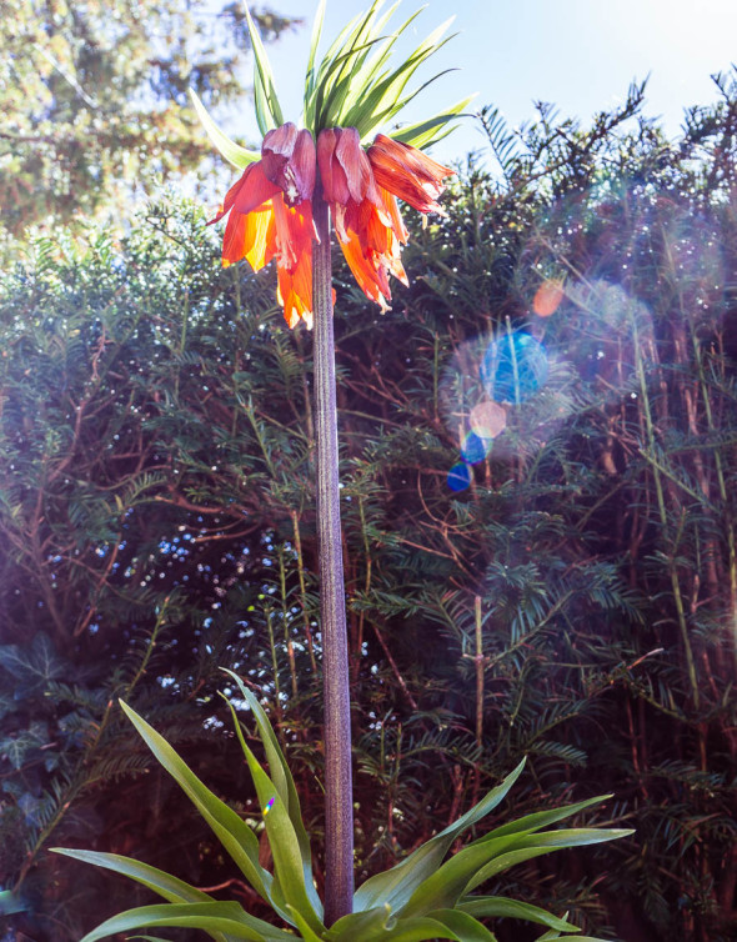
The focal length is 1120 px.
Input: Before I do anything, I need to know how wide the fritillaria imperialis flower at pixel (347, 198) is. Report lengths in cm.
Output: 15.2 centimetres.
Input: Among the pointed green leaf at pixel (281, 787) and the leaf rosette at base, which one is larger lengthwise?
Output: The leaf rosette at base.
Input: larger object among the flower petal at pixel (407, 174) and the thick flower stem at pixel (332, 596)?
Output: The thick flower stem.
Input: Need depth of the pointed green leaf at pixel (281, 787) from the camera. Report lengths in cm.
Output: 69.5 centimetres.
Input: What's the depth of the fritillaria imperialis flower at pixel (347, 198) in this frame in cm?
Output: 69.3 centimetres.
